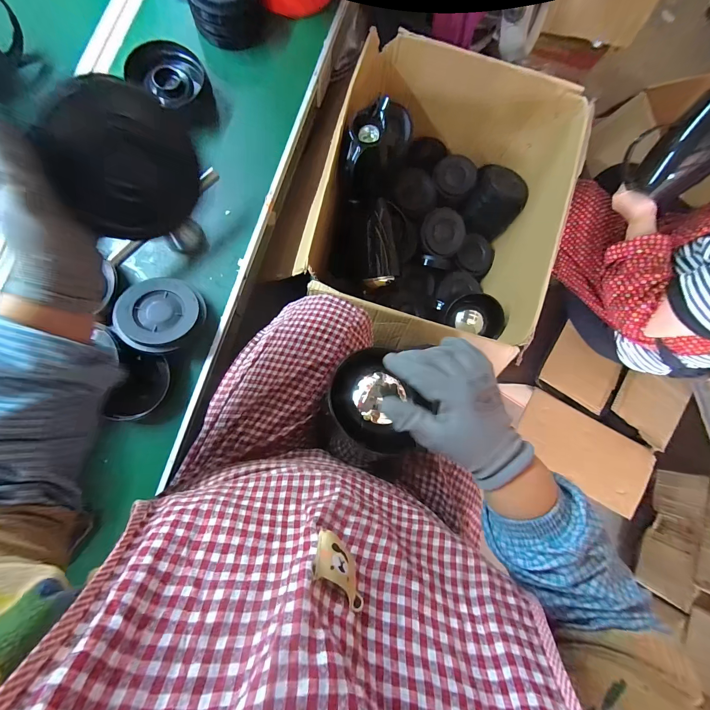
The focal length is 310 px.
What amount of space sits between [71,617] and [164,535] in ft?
0.185

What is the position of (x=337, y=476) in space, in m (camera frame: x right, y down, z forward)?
(-0.017, 0.114, 0.292)

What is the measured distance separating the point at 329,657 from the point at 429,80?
101.5 centimetres

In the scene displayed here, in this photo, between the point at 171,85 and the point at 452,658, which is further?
the point at 171,85

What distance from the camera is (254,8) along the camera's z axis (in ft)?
1.799

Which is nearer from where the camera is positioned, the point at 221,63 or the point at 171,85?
the point at 171,85

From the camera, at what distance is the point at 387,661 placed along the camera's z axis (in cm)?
18.8

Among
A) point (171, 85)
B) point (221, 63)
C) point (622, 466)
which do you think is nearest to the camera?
point (171, 85)

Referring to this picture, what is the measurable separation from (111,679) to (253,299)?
62.9 centimetres

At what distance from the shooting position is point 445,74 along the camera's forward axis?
0.729 meters

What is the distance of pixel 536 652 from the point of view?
205 millimetres

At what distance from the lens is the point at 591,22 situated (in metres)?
1.212

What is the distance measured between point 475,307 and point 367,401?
0.463 m

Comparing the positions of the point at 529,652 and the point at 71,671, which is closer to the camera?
the point at 71,671

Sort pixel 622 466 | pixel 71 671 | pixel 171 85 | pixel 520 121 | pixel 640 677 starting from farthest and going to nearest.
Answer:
1. pixel 622 466
2. pixel 520 121
3. pixel 171 85
4. pixel 640 677
5. pixel 71 671

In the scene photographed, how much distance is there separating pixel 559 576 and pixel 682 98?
1567 millimetres

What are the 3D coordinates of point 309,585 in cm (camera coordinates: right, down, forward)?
(-2.7, 13.6, 18.4)

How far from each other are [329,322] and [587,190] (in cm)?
89.1

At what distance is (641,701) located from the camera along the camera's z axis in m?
0.213

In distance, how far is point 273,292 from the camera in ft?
2.378

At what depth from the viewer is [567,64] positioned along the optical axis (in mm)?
1479

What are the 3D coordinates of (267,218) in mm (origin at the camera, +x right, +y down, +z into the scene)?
(-154, -239, 547)

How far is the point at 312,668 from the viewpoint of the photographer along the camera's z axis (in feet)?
0.494
